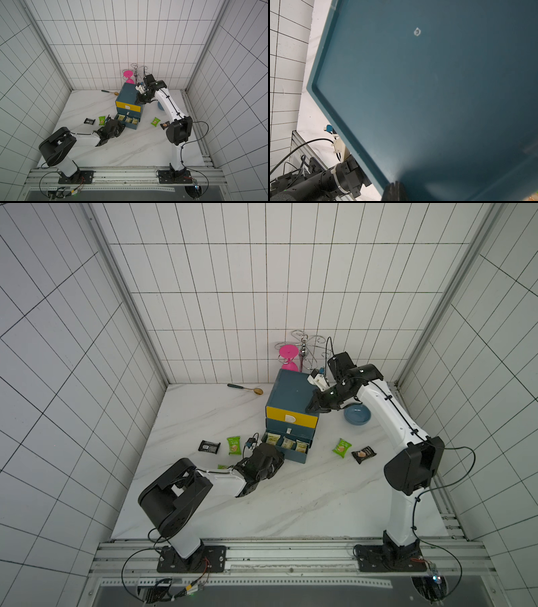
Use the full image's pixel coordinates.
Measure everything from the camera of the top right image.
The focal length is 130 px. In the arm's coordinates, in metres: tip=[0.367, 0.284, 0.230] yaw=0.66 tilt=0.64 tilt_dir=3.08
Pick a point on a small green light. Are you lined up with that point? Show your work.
Small green light: at (285, 190)
Spot straight below the gripper: (400, 186)
Error right in the image ≈ -0.164 m
Error up in the image ≈ -0.047 m
Image right, in the arm's axes = (cos(yaw), sin(yaw)) = (cos(0.66), sin(0.66)) = (0.790, 0.613)
Image up, in the arm's axes = (-sin(yaw), cos(yaw)) = (-0.613, 0.790)
Move = error right × image right + error up × image up = -0.164 × (0.790, 0.613) + (-0.047) × (-0.613, 0.790) = (-0.101, -0.138) m
New position = tip + move = (0.367, 0.284) + (-0.101, -0.138) = (0.266, 0.146) m
Length of the move = √((-0.101)² + (-0.138)²) = 0.171 m
Lined up (within 0.02 m)? 0.171 ≥ 0.02, so no
